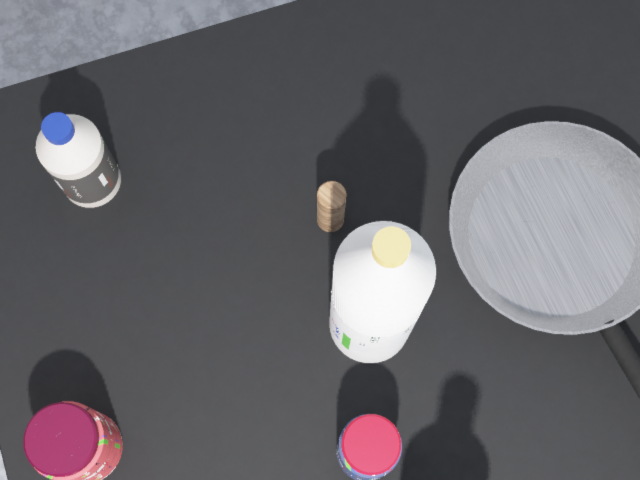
Can you tell how far the jar at pixel (x=72, y=442) is from the camera? -> 890 mm.
Which is closest to the camera between the point at (x=584, y=223) and the bottle at pixel (x=379, y=289)? -> The bottle at pixel (x=379, y=289).
In terms of distance to the camera, which is greater: the point at (x=363, y=301) or the cylinder at pixel (x=331, y=206)? -> The cylinder at pixel (x=331, y=206).
